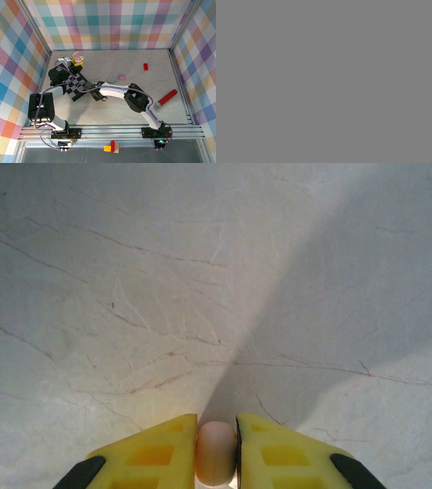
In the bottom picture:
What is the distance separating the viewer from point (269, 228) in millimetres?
88

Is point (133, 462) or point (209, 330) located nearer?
point (133, 462)

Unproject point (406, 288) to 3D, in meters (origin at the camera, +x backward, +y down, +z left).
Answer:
(-0.099, -0.015, -0.073)

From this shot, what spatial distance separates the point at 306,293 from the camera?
0.308 feet

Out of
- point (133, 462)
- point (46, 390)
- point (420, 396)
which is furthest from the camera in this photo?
point (420, 396)

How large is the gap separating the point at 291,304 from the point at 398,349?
0.049 m

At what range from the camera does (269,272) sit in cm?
9.1

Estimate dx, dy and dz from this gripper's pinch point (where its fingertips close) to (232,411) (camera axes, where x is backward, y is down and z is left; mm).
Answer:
(-4, -5, -6)

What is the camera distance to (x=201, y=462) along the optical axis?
82 mm

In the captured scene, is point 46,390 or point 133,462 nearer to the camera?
point 133,462

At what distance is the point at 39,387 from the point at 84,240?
1.94 inches

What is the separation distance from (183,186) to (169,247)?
1.9 cm

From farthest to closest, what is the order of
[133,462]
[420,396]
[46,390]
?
[420,396], [46,390], [133,462]

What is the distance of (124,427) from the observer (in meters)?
0.092

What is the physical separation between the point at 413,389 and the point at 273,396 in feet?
0.196

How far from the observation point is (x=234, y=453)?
8.3 cm

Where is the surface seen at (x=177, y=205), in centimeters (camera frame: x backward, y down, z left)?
(-8.3, -3.8, 1.1)

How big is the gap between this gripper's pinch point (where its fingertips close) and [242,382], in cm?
1.8

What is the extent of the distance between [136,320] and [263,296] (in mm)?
43

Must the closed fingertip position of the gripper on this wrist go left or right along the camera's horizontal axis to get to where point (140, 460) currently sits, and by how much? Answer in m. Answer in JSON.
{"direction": "left", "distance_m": 0.020}

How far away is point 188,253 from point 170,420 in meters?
0.053

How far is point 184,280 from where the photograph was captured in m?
0.087

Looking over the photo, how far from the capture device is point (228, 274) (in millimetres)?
89

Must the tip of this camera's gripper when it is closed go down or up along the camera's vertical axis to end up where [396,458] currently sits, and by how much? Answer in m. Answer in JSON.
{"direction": "down", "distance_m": 0.020}

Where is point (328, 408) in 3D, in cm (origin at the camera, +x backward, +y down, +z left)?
(-10.2, 3.1, -4.5)

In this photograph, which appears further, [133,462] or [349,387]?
[349,387]

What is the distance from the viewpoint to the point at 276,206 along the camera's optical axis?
0.288ft
